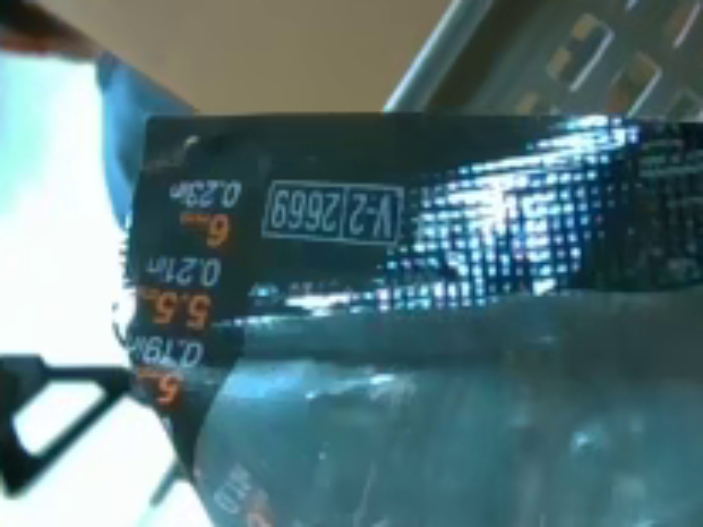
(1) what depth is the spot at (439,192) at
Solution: The depth is 3.0 in.
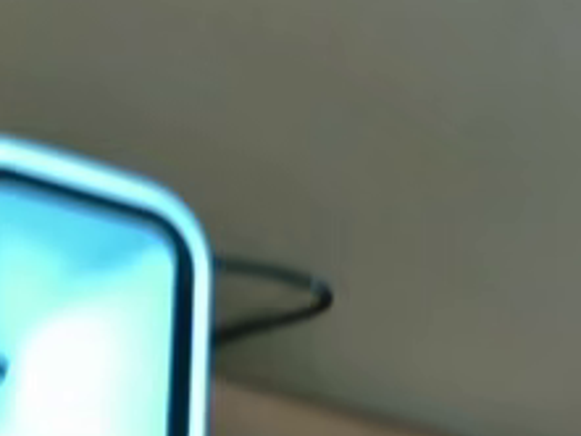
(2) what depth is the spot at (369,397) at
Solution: The depth is 16.3 in.
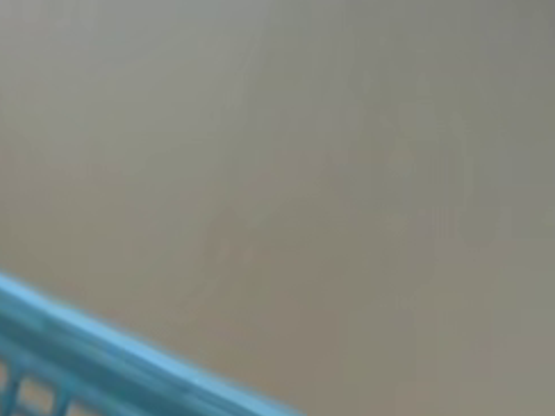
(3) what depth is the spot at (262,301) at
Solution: The depth is 26.3 in.
